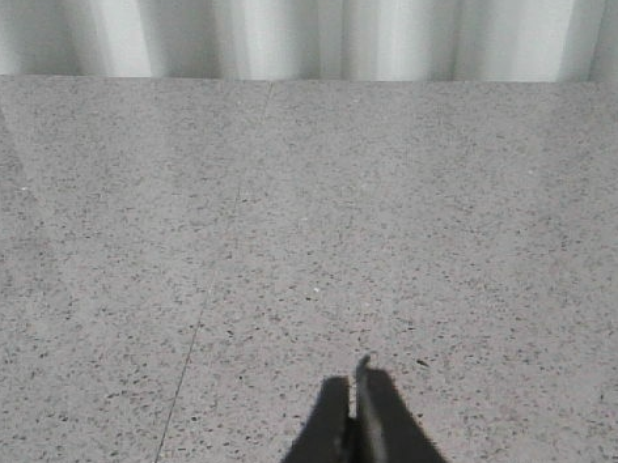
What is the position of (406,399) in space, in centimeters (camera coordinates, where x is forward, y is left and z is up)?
(31.4, -4.8, -8.3)

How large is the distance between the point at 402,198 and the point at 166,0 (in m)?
0.31

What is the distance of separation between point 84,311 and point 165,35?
336mm

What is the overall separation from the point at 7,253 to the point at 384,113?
0.32 m

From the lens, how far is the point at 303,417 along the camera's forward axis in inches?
12.14

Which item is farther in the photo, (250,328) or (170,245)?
(170,245)

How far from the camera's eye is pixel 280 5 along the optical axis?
591 mm

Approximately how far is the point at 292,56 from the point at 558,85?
9.97 inches

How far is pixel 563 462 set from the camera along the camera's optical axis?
11.14 inches

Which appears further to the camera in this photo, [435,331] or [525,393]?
[435,331]

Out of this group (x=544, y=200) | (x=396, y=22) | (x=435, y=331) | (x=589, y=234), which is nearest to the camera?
(x=435, y=331)

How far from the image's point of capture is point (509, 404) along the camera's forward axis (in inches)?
12.17

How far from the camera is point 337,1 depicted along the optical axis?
0.60 m

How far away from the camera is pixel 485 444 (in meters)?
0.29

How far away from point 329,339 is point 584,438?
5.31 inches

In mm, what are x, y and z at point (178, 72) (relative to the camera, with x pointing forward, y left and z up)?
(646, 127, 156)

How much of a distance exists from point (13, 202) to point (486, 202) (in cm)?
33.1

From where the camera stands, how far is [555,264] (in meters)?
0.39

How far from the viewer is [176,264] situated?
0.40 meters

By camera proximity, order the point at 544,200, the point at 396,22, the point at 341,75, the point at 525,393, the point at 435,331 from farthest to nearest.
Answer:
the point at 341,75
the point at 396,22
the point at 544,200
the point at 435,331
the point at 525,393

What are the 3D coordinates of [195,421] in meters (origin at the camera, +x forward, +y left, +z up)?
(0.309, 0.054, -0.091)

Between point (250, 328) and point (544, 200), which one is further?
point (544, 200)

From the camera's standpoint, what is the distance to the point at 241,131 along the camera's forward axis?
21.45 inches
